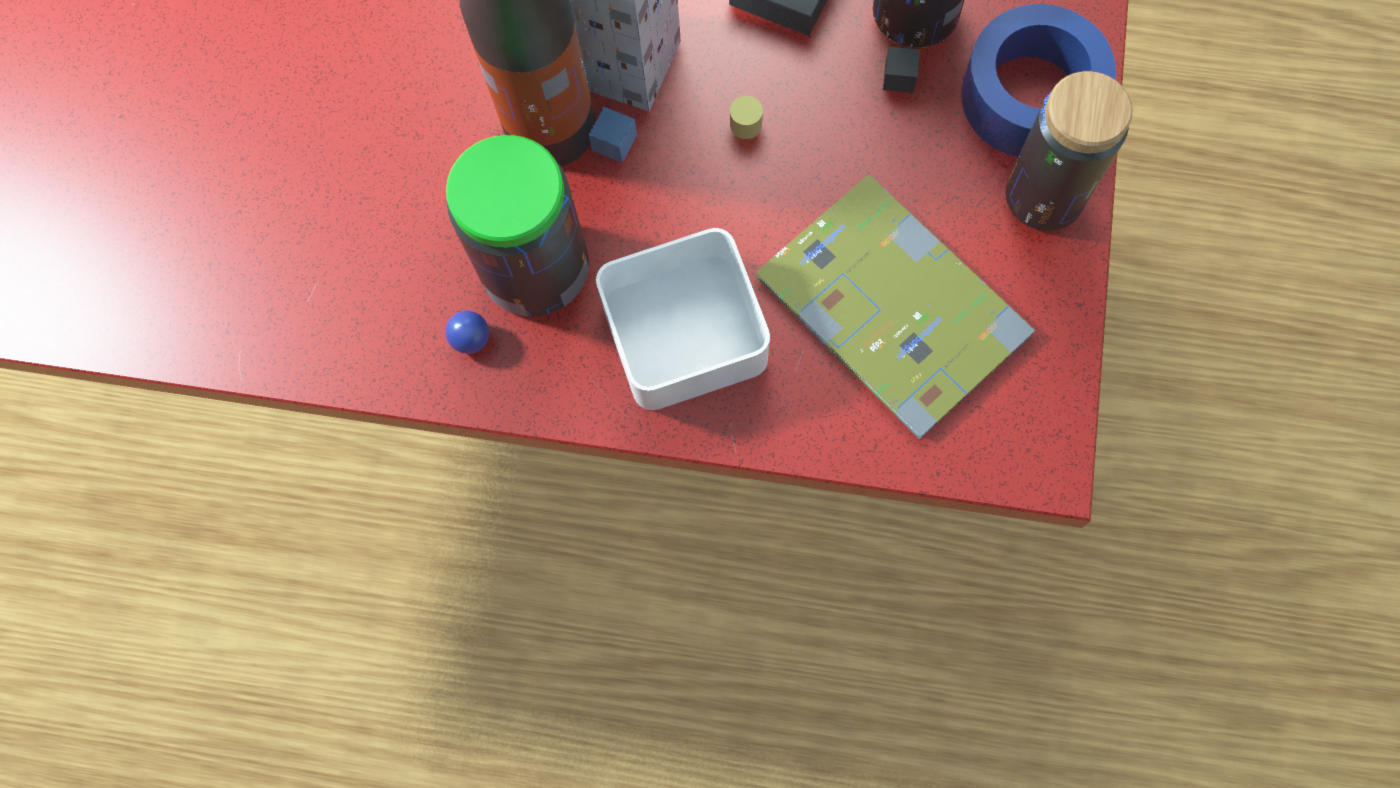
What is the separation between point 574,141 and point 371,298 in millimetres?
207

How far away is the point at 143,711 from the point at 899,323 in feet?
4.00

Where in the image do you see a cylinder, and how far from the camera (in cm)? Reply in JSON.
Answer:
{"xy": [746, 117], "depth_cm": 104.9}

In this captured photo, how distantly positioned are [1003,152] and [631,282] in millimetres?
325

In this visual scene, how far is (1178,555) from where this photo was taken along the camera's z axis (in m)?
1.72

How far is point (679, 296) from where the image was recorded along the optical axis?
3.372 feet

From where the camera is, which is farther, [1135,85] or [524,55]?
[1135,85]

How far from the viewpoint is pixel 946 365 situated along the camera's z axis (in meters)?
1.00

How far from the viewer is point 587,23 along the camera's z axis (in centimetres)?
98.2

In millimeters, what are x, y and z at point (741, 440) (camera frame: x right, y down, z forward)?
(32, 36, 995)

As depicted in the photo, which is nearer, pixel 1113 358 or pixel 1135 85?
pixel 1113 358

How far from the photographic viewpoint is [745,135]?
1064mm

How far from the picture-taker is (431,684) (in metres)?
1.70

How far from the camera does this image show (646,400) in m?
0.98

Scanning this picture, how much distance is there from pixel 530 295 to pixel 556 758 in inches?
34.55

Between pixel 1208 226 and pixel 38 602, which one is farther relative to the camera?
pixel 1208 226

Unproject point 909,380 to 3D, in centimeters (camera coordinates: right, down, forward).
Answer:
(16.2, -1.0, 99.5)

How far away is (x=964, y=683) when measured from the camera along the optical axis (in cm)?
167.9

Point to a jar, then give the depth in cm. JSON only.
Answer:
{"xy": [1068, 150], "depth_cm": 91.6}
